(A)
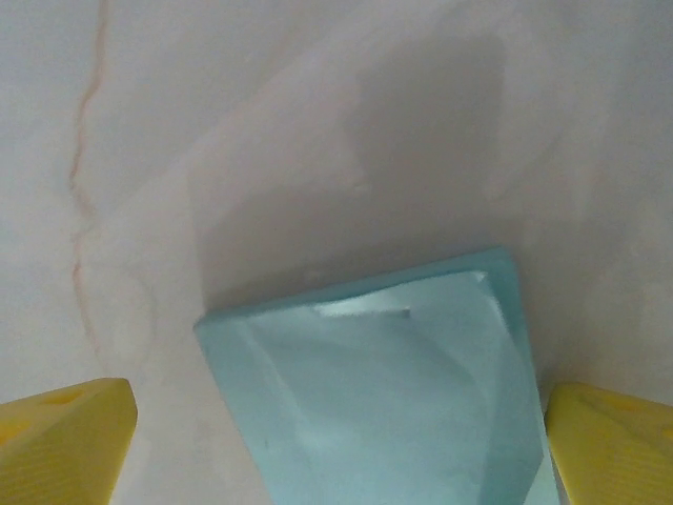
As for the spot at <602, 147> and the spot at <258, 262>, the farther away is the spot at <258, 262>.
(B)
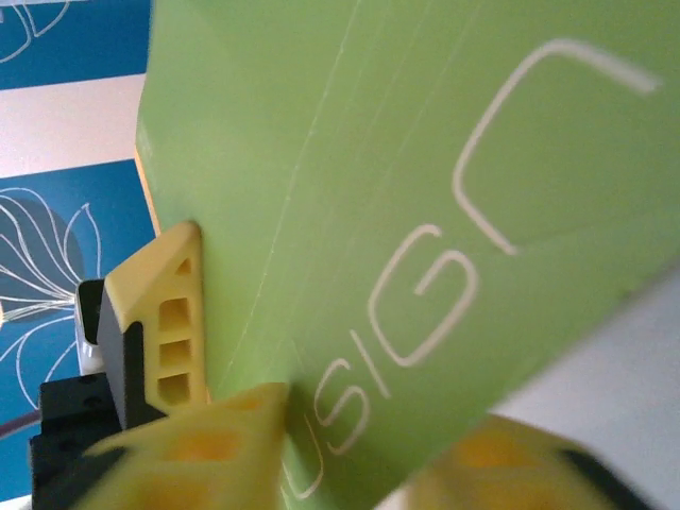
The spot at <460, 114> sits 5.3 centimeters from the camera.
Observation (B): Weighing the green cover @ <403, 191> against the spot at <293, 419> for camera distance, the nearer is the green cover @ <403, 191>.
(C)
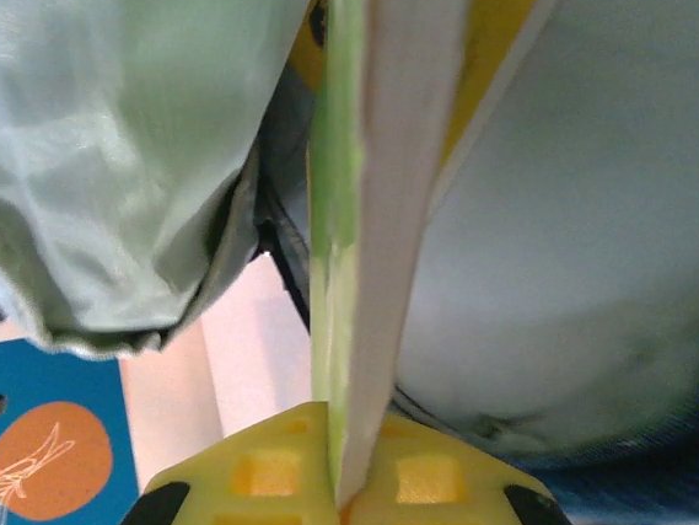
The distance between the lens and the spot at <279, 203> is 32.3 centimeters.
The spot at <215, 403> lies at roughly 83.4 centimeters from the camera.
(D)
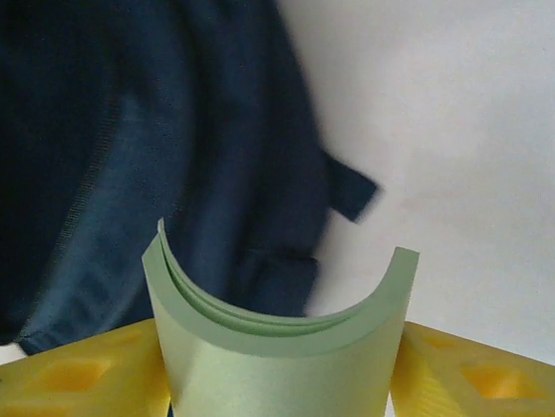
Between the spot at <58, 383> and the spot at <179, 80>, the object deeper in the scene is the spot at <179, 80>.
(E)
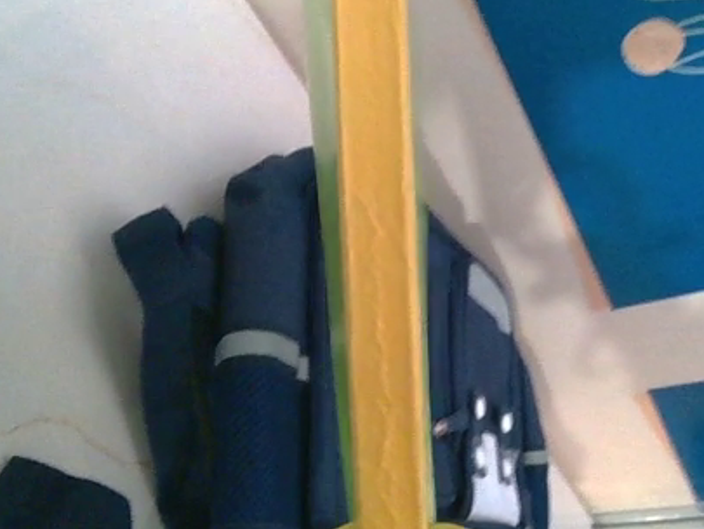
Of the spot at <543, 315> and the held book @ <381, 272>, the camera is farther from the spot at <543, 315>.
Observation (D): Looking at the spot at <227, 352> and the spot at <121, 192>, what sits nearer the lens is the spot at <227, 352>.
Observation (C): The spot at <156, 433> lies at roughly 77.9 centimeters from the camera.
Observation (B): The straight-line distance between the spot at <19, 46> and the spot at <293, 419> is 65.2 centimeters.
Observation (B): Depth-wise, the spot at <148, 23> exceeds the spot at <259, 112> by 44.7 centimeters.
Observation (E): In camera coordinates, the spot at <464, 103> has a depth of 46.9 centimeters.
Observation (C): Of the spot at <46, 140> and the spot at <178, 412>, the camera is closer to the spot at <46, 140>.
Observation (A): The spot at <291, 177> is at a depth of 9.0 centimeters.
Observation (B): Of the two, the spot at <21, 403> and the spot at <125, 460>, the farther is the spot at <21, 403>.
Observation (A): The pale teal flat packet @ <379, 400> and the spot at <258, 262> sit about 4.3 centimeters from each other.
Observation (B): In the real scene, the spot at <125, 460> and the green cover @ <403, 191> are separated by 5.7 centimeters, point to point.
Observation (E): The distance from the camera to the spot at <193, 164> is 35.7 centimeters.
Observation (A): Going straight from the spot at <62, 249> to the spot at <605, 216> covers 12.8 centimeters.
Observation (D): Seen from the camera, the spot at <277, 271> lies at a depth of 19.8 centimeters.
